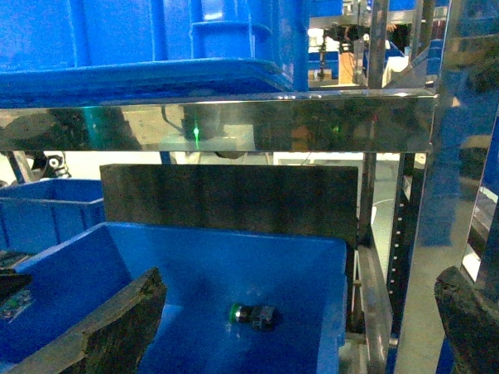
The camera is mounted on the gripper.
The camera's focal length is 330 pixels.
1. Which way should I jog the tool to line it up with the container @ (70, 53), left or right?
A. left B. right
A.
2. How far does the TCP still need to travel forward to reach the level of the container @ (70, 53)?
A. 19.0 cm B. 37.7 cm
A.
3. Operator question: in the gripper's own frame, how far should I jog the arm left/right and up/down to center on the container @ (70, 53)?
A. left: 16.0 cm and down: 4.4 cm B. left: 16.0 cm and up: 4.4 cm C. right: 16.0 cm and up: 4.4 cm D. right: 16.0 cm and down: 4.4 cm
B.
